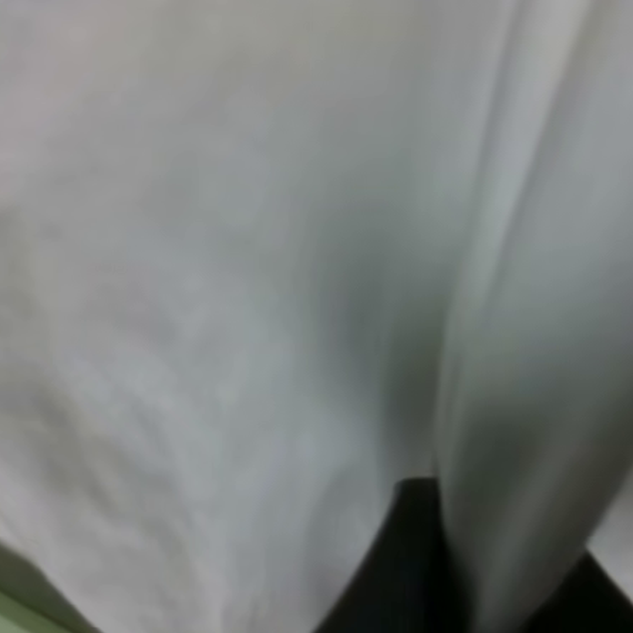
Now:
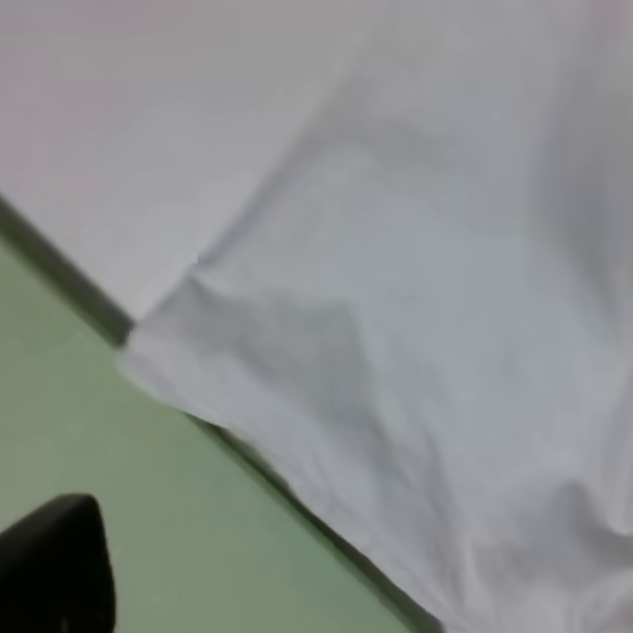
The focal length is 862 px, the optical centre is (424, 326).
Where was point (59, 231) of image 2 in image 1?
out of view
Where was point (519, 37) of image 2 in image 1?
out of view
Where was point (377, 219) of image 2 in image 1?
[222, 234]
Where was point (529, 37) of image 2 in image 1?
out of view
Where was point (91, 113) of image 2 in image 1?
out of view
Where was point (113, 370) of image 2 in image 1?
out of view
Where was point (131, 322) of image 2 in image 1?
out of view
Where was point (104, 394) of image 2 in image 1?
out of view
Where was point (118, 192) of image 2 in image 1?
out of view
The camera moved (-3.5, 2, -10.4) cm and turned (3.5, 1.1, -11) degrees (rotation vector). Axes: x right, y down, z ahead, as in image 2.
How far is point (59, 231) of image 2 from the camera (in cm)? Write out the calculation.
In image 1: out of view, so can't triangulate
Depth by eye ~ 35.6 cm
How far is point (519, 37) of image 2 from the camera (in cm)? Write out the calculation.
In image 1: out of view, so can't triangulate
Depth by eye ~ 30.7 cm
